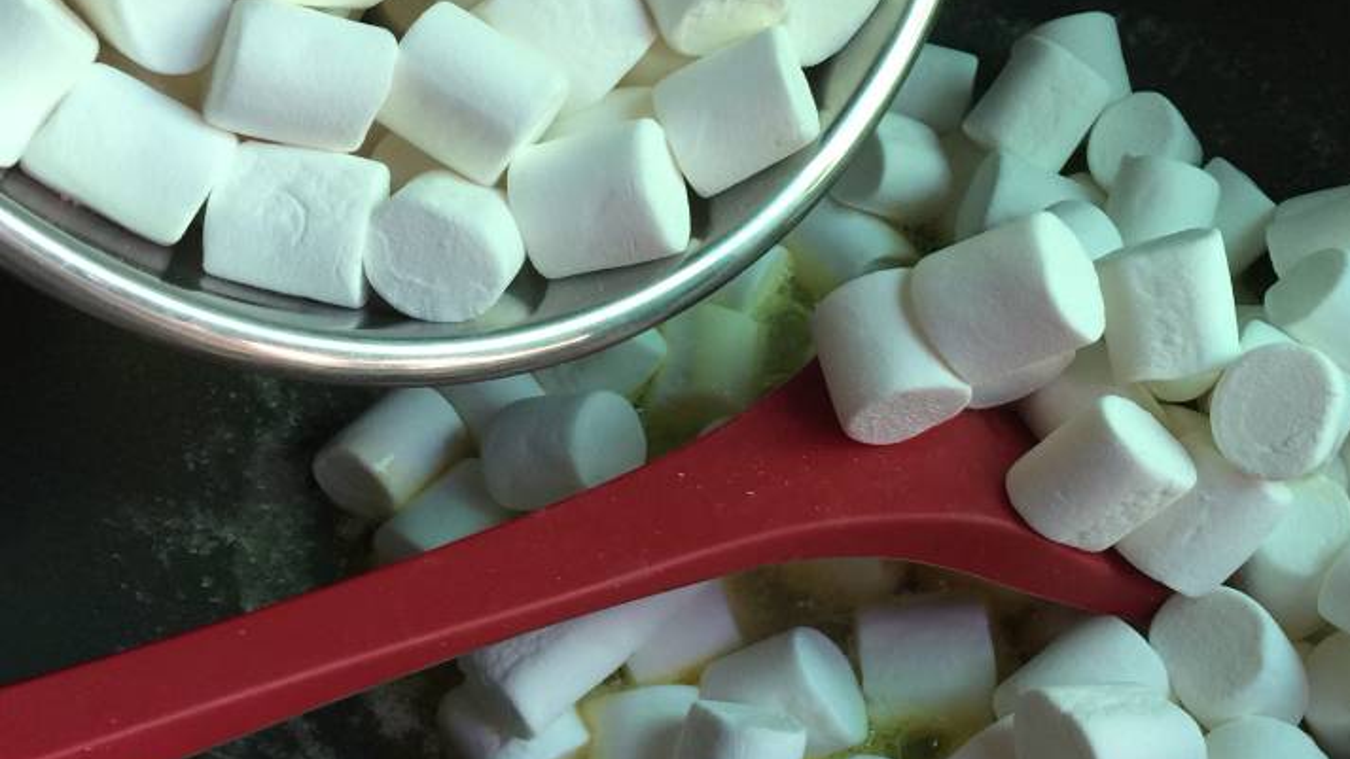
Tell me the distance from the viewpoint to the white marshmallow seen at <129, 154>. [centimeters]

44.0 cm

Report the depth value at the surface at <1203, 476>. [centimeters]

49.4 cm

Estimate the distance from the camera to the surface at <91, 706>. [centimeters]

44.7 cm

How far is the surface at <614, 279> from me, looking through this camera (centimeters)?

46.8 cm

Estimate depth: the surface at <334, 146>. [centimeters]

45.6 cm

How far is the surface at <1203, 476> from the white marshmallow seen at <129, 154> (centimeters)?

18.3 cm

